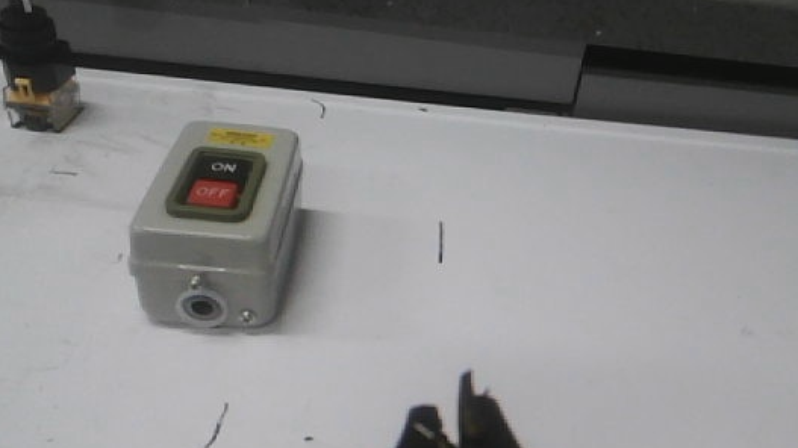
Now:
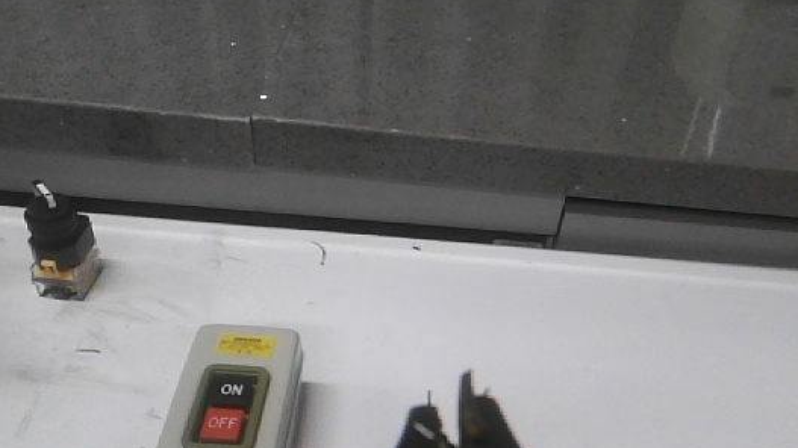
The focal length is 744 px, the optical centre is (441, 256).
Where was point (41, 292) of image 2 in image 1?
[14, 124]
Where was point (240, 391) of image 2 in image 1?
[232, 169]
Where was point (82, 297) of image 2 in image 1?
[59, 130]
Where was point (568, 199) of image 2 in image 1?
[588, 50]
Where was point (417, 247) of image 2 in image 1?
[424, 109]
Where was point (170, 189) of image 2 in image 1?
[158, 41]
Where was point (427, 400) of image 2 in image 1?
[440, 229]
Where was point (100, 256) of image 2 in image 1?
[80, 96]
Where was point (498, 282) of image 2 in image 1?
[513, 139]
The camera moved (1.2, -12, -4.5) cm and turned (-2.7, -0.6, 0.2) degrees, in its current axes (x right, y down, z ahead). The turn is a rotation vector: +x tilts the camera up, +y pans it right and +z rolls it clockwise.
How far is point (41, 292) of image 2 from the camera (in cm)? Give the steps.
Match in image 1: (14, 124)
Lens distortion: small
With the camera's turn undone = (14, 124) rotated by (2.7, 0.6, -0.2) degrees = (20, 90)
Shift in y = 90 - 292 = -202 px
Pixels from centre = 90 - 256 = -166 px
Depth = (focal length × move down - pixels from centre × move ahead) / shift = (744 × (-12) - (-166) × (-4.5)) / (-202) = (-8928 - 747) / (-202) = -9675 / (-202) = 47.9 cm
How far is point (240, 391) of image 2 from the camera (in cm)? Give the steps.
Match in image 1: (232, 169)
Lens distortion: small
With the camera's turn undone = (232, 169) rotated by (2.7, 0.6, -0.2) degrees = (239, 134)
Shift in y = 134 - 391 = -257 px
Pixels from centre = 134 - 256 = -122 px
Depth = (focal length × move down - pixels from centre × move ahead) / shift = (744 × (-12) - (-122) × (-4.5)) / (-257) = (-8928 - 549) / (-257) = -9477 / (-257) = 36.9 cm
